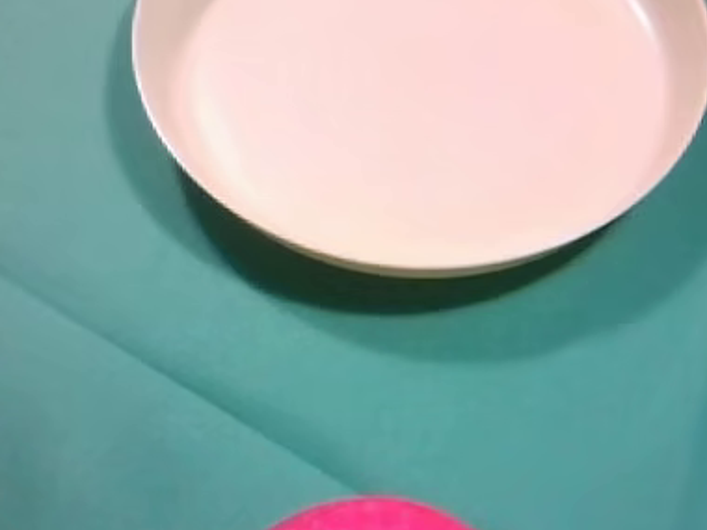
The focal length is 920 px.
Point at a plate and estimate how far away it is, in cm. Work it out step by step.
Location: (402, 119)
Edges: (151, 121), (700, 121)
Size in the image = 700 - 151 = 549 px
Actual size ≈ 16.9 cm
Distance = focal length · actual size / size in the image = 920 · 16.9 / 549 = 28.3 cm
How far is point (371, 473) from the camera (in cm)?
25.7
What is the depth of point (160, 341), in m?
0.27
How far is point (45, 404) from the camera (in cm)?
26.5
